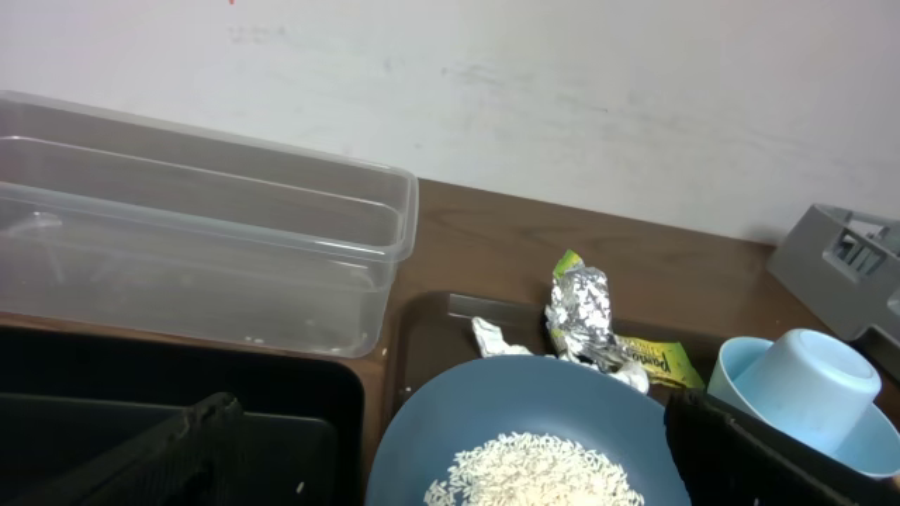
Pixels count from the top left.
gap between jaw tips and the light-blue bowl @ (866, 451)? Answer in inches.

about 14.3 inches

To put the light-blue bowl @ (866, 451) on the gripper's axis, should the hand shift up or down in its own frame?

down

